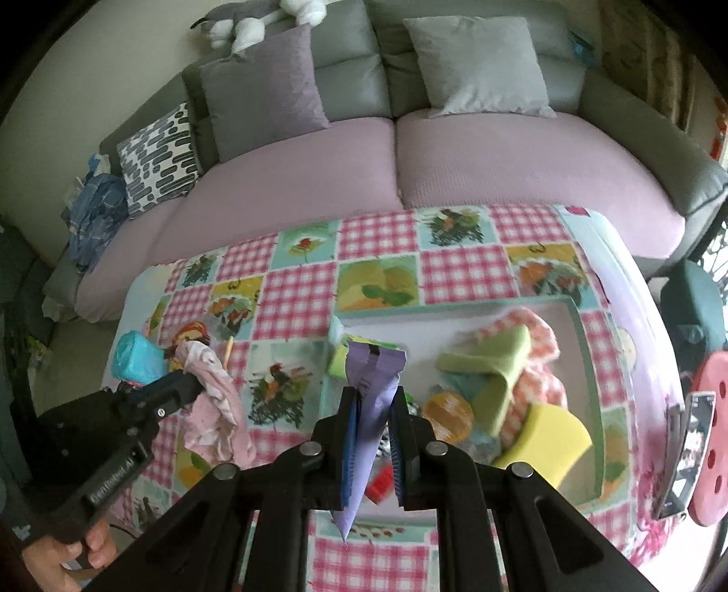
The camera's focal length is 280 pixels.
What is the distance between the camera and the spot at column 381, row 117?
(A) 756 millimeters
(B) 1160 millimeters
A
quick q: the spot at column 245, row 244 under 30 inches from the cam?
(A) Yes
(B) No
A
